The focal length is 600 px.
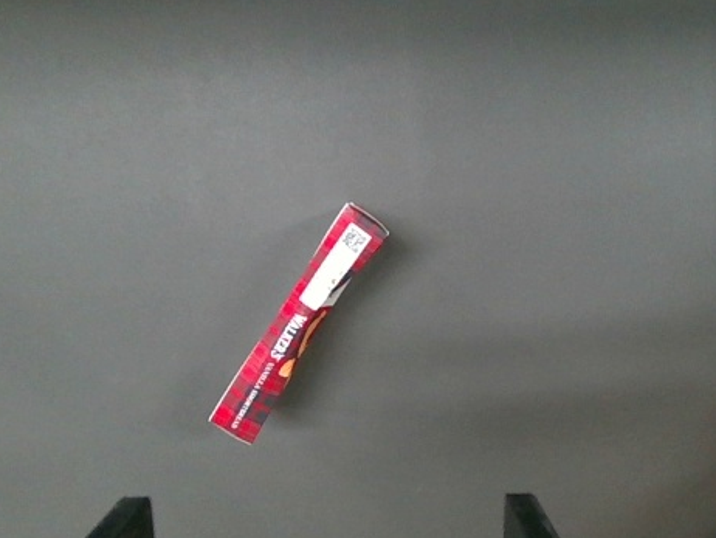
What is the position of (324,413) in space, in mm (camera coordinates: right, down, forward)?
(-32, 140, 574)

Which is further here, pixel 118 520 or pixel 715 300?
pixel 715 300

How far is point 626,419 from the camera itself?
571 millimetres

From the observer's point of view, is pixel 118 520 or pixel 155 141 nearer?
pixel 118 520

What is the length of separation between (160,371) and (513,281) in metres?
0.345

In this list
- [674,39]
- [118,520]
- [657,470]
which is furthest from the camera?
[657,470]

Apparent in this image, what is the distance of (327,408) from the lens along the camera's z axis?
574mm

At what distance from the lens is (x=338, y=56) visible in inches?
21.25

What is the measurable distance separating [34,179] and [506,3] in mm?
449

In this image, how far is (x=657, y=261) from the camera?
1.814ft

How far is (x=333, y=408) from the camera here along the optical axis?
57.4 centimetres

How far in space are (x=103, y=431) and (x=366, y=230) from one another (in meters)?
0.333

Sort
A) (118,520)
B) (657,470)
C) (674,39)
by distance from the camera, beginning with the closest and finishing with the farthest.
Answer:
(118,520), (674,39), (657,470)

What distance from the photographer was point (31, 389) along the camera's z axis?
1.888 feet

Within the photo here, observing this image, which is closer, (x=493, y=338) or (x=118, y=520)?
(x=118, y=520)

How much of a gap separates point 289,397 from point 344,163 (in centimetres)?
22.6

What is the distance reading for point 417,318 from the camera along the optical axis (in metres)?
0.563

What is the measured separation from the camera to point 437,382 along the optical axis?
570 mm

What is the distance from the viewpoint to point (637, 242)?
55.1cm

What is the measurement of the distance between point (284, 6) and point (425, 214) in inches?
8.60

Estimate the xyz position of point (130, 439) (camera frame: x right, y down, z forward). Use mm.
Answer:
(-222, 167, 580)

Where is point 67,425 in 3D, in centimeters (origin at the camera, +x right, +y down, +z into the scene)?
(-28.3, 15.3, 57.9)

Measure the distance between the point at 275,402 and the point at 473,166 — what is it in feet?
0.902
